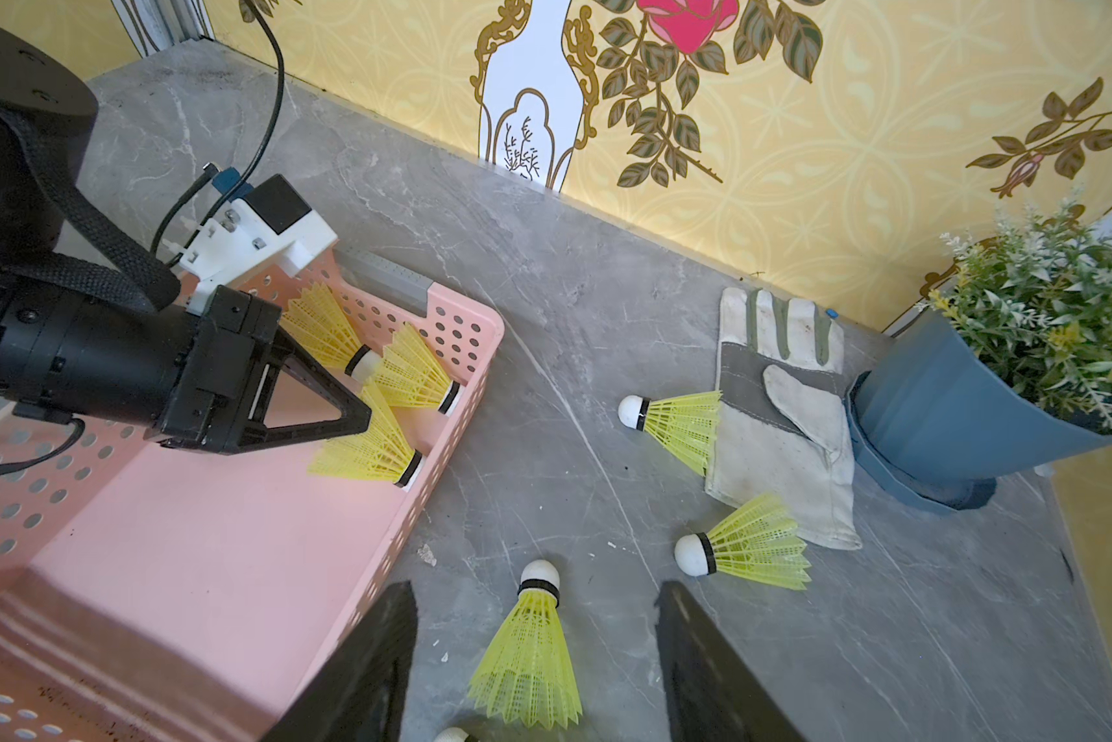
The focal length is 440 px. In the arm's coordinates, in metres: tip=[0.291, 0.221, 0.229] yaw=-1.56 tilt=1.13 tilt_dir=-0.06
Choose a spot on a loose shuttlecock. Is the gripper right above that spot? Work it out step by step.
Loose shuttlecock: pixel (527, 644)
Where the gripper would land: (478, 676)
Gap right in the image ≈ 0.027 m
Gap up in the image ≈ 0.015 m
Image right, in the arm's axes = (cos(yaw), sin(yaw)) = (cos(-1.56), sin(-1.56)) = (0.011, -1.000)
Image up, in the arm's axes = (-sin(yaw), cos(yaw)) = (1.000, 0.011)
Move = gap right × image right + gap up × image up = 0.027 × (0.011, -1.000) + 0.015 × (1.000, 0.011) = (0.015, -0.027) m
New position = tip + move = (0.291, 0.221) + (0.015, -0.027) = (0.306, 0.194) m
Distance to move = √(0.015² + (-0.027)²) = 0.031 m
Lined up (within 0.02 m)? 0.031 ≥ 0.02, so no
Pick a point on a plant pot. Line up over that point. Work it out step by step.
Plant pot: pixel (944, 421)
Where the gripper would land: (478, 676)
Gap right in the image ≈ 0.349 m
Gap up in the image ≈ 0.157 m
Image right, in the arm's axes = (cos(yaw), sin(yaw)) = (cos(-1.56), sin(-1.56)) = (0.011, -1.000)
Image up, in the arm's axes = (-sin(yaw), cos(yaw)) = (1.000, 0.011)
Move = gap right × image right + gap up × image up = 0.349 × (0.011, -1.000) + 0.157 × (1.000, 0.011) = (0.161, -0.347) m
New position = tip + move = (0.291, 0.221) + (0.161, -0.347) = (0.452, -0.126) m
Distance to move = √(0.161² + (-0.347)²) = 0.383 m
Lined up already (within 0.02 m)? 0.383 ≥ 0.02, so no
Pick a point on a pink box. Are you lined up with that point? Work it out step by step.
Pink box: pixel (194, 557)
Where the gripper would land: (478, 676)
Gap right in the image ≈ -0.183 m
Gap up in the image ≈ 0.057 m
Image right, in the arm's axes = (cos(yaw), sin(yaw)) = (cos(-1.56), sin(-1.56)) = (0.011, -1.000)
Image up, in the arm's axes = (-sin(yaw), cos(yaw)) = (1.000, 0.011)
Move = gap right × image right + gap up × image up = -0.183 × (0.011, -1.000) + 0.057 × (1.000, 0.011) = (0.055, 0.184) m
New position = tip + move = (0.291, 0.221) + (0.055, 0.184) = (0.346, 0.405) m
Distance to move = √(0.055² + 0.184²) = 0.192 m
Lined up (within 0.02 m)? 0.192 ≥ 0.02, so no
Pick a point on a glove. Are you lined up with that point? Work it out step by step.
Glove: pixel (774, 429)
Where the gripper would land: (478, 676)
Gap right in the image ≈ 0.263 m
Gap up in the image ≈ 0.185 m
Image right, in the arm's axes = (cos(yaw), sin(yaw)) = (cos(-1.56), sin(-1.56)) = (0.011, -1.000)
Image up, in the arm's axes = (-sin(yaw), cos(yaw)) = (1.000, 0.011)
Move = gap right × image right + gap up × image up = 0.263 × (0.011, -1.000) + 0.185 × (1.000, 0.011) = (0.188, -0.261) m
New position = tip + move = (0.291, 0.221) + (0.188, -0.261) = (0.479, -0.040) m
Distance to move = √(0.188² + (-0.261)²) = 0.322 m
Lined up (within 0.02 m)? 0.322 ≥ 0.02, so no
